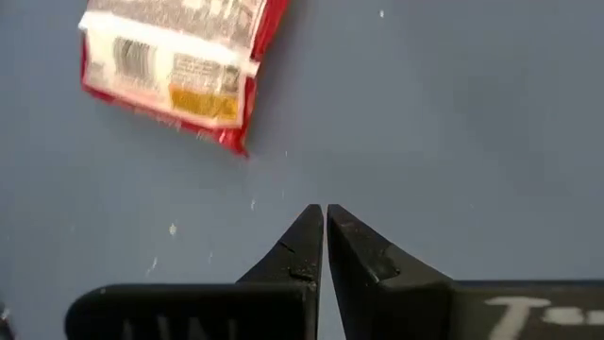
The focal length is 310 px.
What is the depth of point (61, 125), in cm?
25.6
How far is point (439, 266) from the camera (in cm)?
15.2
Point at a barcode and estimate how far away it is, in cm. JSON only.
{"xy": [133, 52], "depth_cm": 16.9}
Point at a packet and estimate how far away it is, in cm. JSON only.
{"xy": [173, 51], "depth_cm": 16.1}
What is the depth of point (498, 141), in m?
0.14
